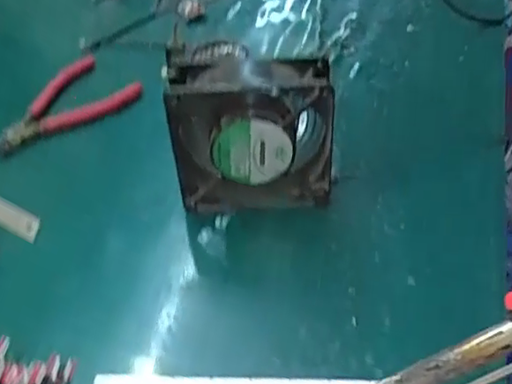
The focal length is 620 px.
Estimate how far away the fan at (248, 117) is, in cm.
48.4
